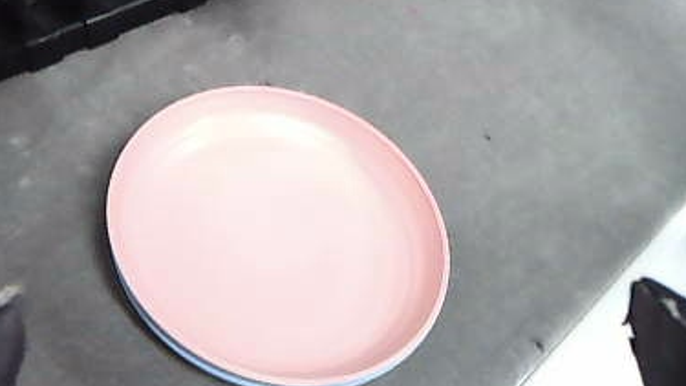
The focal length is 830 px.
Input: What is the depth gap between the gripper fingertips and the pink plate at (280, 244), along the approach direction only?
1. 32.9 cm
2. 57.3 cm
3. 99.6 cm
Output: 1
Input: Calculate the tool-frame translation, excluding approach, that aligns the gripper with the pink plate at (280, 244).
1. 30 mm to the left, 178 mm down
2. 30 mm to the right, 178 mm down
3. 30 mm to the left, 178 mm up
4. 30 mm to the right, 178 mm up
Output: 1
